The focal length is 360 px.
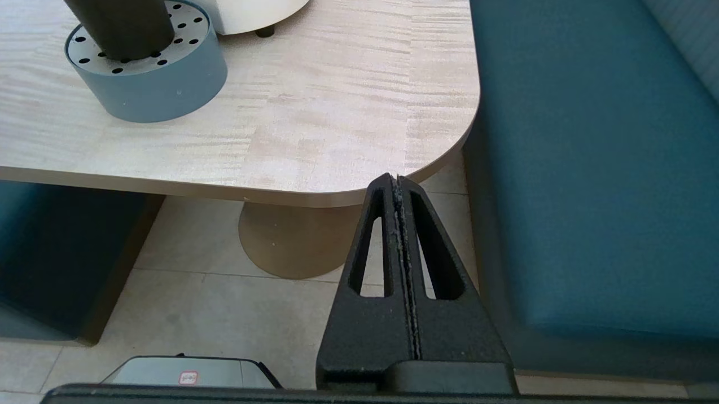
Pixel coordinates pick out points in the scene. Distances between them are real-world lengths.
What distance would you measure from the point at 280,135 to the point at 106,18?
15.1 centimetres

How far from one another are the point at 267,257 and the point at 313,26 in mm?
739

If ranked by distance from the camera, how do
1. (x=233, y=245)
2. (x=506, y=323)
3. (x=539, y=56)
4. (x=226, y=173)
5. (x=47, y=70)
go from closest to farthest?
(x=226, y=173)
(x=47, y=70)
(x=506, y=323)
(x=539, y=56)
(x=233, y=245)

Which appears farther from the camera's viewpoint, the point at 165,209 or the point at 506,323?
the point at 165,209

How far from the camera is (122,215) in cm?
91.9

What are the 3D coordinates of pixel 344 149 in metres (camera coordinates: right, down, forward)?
(-0.012, -0.042, 0.291)

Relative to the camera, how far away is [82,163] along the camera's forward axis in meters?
0.293

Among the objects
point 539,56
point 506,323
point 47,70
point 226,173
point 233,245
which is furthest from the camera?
point 233,245

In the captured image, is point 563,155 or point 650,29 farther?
point 650,29

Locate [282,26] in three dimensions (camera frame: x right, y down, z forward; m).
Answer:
(-0.083, -0.188, 0.395)

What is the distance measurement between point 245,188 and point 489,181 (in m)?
0.548

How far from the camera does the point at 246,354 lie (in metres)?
0.886

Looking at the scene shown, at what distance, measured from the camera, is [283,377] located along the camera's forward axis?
856 mm

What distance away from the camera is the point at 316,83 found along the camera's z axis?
1.109ft

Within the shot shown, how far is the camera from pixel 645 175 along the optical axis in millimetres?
620

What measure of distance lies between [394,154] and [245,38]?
0.727ft

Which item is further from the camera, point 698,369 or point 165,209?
point 165,209

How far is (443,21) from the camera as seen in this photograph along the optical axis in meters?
0.387

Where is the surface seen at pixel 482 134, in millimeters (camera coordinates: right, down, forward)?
(256, -142, 765)

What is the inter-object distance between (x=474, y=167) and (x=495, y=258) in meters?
0.255

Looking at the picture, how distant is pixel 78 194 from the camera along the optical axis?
30.73 inches

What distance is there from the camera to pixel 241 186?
0.278 meters

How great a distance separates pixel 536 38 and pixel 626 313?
63.1cm
